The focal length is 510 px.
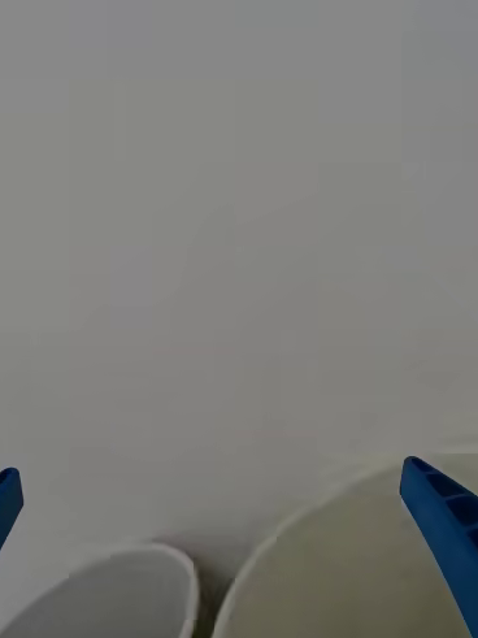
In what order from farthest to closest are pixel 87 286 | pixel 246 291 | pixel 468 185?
1. pixel 87 286
2. pixel 246 291
3. pixel 468 185

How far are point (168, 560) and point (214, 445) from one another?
0.283 feet

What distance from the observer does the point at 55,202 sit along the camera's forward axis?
1.128ft

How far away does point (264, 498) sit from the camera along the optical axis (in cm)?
32.3

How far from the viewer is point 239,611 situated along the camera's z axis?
26.9cm

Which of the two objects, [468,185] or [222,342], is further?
[222,342]

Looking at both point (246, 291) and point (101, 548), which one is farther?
point (101, 548)

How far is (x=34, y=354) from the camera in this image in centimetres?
36.5

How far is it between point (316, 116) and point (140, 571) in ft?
1.036

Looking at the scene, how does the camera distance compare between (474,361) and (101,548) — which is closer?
(474,361)

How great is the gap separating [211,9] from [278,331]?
0.632ft

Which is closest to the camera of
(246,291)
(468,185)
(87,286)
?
(468,185)

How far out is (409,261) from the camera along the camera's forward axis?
0.286m

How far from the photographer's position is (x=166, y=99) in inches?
12.30

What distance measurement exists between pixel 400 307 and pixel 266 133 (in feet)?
0.414

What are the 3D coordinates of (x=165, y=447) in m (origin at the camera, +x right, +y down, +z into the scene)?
(-0.050, 0.087, 0.340)

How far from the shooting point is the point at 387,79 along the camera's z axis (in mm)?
278

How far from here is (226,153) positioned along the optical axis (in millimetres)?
307

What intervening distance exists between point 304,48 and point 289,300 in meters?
0.141

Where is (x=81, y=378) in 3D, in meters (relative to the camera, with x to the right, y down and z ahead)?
(-0.112, 0.042, 0.356)

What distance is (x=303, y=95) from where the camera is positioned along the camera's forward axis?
0.953 feet

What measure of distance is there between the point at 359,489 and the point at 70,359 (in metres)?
0.211

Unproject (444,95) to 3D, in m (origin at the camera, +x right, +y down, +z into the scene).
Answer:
(0.107, -0.116, 0.272)
